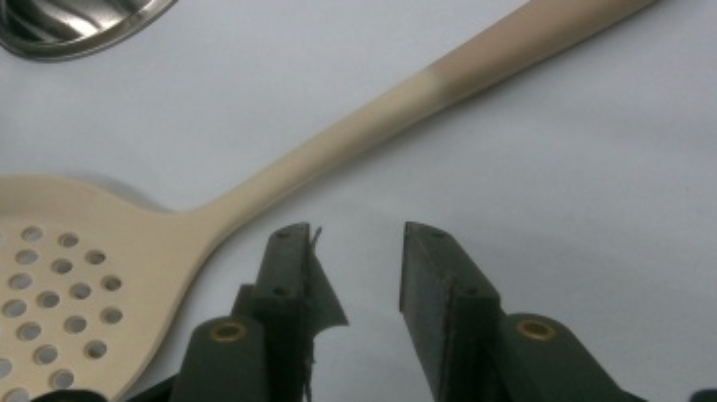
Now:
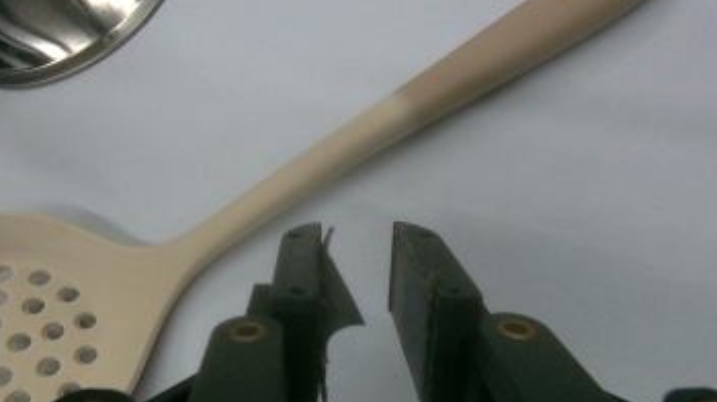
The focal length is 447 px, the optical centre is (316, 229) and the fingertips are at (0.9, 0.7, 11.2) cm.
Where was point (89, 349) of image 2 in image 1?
[114, 310]
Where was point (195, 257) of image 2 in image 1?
[220, 226]
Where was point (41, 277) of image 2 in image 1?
[70, 240]
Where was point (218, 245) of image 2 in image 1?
[243, 213]
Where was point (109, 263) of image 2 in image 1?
[136, 228]
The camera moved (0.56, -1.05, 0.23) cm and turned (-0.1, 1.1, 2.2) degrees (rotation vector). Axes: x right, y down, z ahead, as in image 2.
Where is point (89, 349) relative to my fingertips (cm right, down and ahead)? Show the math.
In image 1: (114, 310)
Lens distortion: small
With the camera's turn undone = (114, 310) rotated by (0.1, -1.1, -2.2) degrees = (107, 318)
Disparity in y = 318 - 349 = -31 px
Pixels from centre = 318 - 229 = 89 px
Depth = (focal length * move down - pixels from centre * move ahead) / disparity = (447 * (-1.05) - 89 * 0.23) / (-31) = (-469.35 - 20.47) / (-31) = -489.82 / (-31) = 15.8 cm
Right of the camera = (x - centre x) * depth / focal length = (89 - 316) * 15.8 / 447 = -8.0 cm
Down from the camera = (y - centre y) * depth / focal length = (349 - 229) * 15.8 / 447 = 4.2 cm
From the fingertips = (right, down, depth) - fingertips = (-8.0, 4.2, 15.8) - (0.9, 0.7, 11.2) = (-8.9, 3.5, 4.6) cm
Is that point where the fingertips would close? no
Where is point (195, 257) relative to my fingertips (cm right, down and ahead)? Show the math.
In image 1: (220, 226)
Lens distortion: small
With the camera's turn undone = (220, 226) rotated by (0.1, -1.1, -2.2) degrees = (211, 229)
Disparity in y = 229 - 257 = -28 px
Pixels from centre = 229 - 229 = 0 px
Depth = (focal length * move down - pixels from centre * move ahead) / disparity = (447 * (-1.05) - 0 * 0.23) / (-28) = (-469.35 - 0) / (-28) = -469.35 / (-28) = 16.8 cm
Right of the camera = (x - centre x) * depth / focal length = (195 - 316) * 16.8 / 447 = -4.5 cm
Down from the camera = (y - centre y) * depth / focal length = (257 - 229) * 16.8 / 447 = 1.1 cm
From the fingertips = (right, down, depth) - fingertips = (-4.5, 1.1, 16.8) - (0.9, 0.7, 11.2) = (-5.4, 0.4, 5.6) cm
Is that point where the fingertips would close? no
